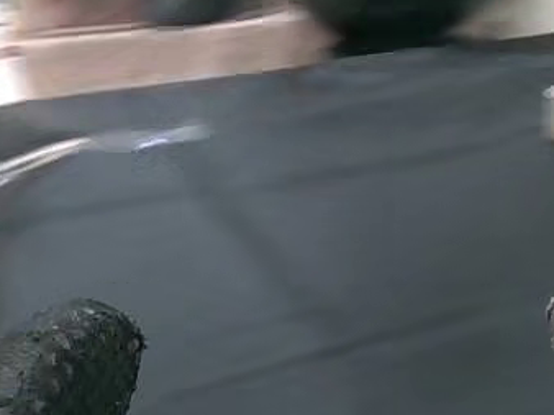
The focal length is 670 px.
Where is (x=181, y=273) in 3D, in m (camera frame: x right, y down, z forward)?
(-0.052, 0.036, 0.366)

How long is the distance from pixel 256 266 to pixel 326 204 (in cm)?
9.1

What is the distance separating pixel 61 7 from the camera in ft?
3.88

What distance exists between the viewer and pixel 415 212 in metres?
0.42

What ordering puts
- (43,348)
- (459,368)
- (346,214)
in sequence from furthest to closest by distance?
(346,214) → (459,368) → (43,348)

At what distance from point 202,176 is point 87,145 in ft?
0.46

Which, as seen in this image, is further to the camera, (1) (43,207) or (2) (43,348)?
(1) (43,207)

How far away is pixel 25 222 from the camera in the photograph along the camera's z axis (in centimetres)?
44.7

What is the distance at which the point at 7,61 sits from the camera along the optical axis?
113.9 centimetres

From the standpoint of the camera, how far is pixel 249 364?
0.935 feet

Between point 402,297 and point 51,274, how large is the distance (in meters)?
0.20

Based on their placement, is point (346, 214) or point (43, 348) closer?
point (43, 348)

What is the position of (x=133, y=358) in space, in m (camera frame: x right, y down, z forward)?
(-0.022, 0.023, 0.102)

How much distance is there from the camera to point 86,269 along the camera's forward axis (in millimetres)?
379

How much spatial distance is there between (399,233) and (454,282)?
6.4cm

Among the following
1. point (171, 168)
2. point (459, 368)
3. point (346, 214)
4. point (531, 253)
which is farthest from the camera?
point (171, 168)

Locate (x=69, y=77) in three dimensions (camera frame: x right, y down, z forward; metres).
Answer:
(-0.357, -0.223, 1.183)

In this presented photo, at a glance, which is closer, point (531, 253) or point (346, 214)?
point (531, 253)

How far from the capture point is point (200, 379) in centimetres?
27.9

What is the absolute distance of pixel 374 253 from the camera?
0.37m

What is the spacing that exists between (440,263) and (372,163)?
16.0cm

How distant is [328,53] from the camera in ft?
3.62

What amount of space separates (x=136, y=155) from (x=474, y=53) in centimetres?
47.9
